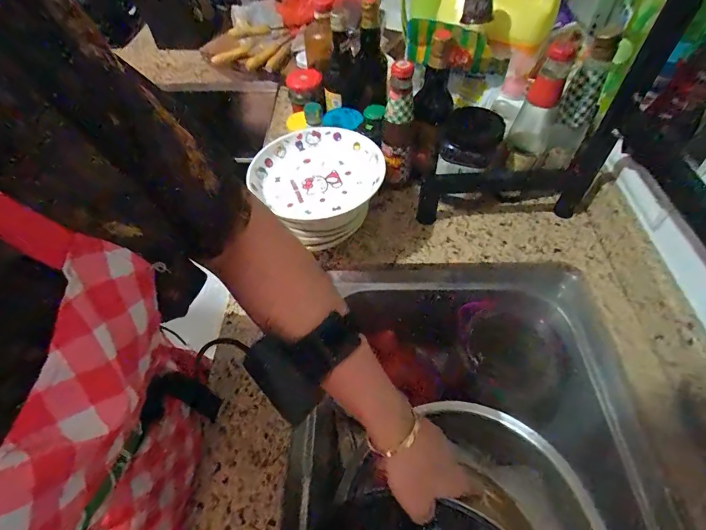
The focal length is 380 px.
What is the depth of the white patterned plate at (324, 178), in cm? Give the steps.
Edges: (248, 189), (381, 152)
Real span ≈ 21.1 cm
Span in the image = √((381 - 248)² + (189 - 152)²) = 138 px
Depth = focal length × real span / span in the image = 380 × 21.1 / 138 = 58.1 cm
